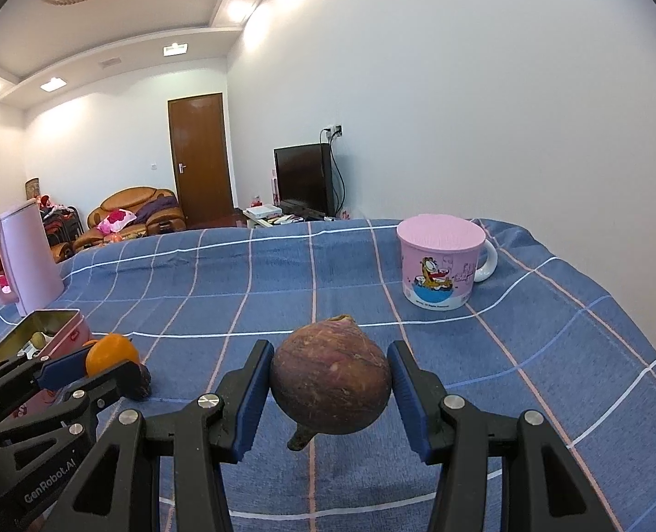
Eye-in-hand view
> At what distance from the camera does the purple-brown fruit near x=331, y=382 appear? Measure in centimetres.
Roughly 8.9cm from the viewpoint.
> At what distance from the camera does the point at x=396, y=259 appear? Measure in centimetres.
Roughly 37.8cm from the viewpoint.
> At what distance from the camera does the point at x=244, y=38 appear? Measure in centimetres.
Roughly 252.8cm from the viewpoint.
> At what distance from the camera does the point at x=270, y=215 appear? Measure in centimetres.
Roughly 211.8cm from the viewpoint.
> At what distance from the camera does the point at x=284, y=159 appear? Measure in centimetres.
Roughly 193.9cm from the viewpoint.
